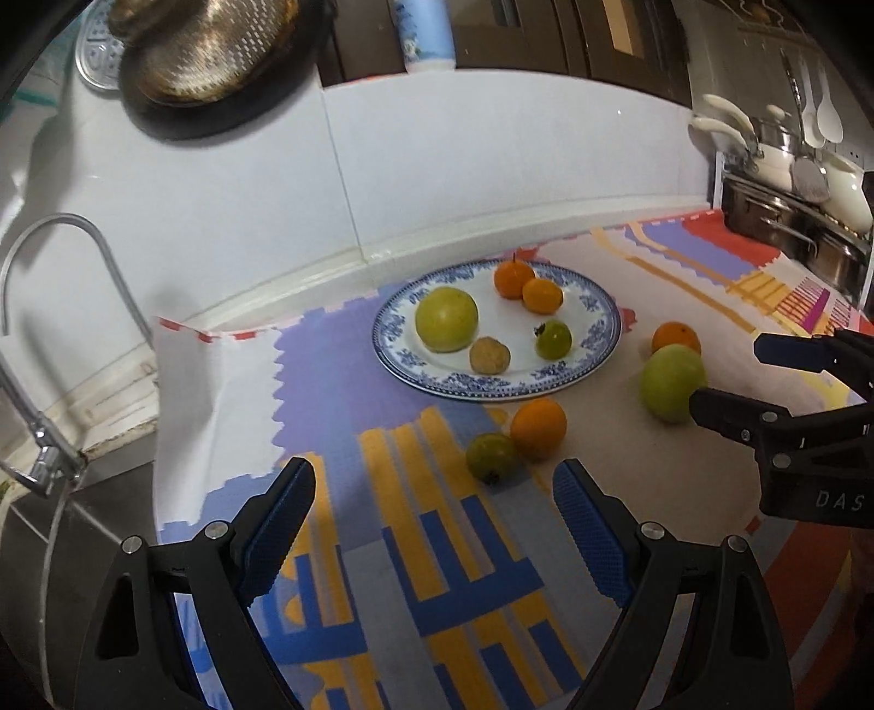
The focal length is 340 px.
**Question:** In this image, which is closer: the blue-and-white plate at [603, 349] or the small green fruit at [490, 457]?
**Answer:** small green fruit

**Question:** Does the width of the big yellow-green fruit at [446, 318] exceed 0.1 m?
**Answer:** no

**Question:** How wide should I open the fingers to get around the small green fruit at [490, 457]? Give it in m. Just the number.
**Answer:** 0.027

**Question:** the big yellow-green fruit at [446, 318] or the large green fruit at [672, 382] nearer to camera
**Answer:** large green fruit

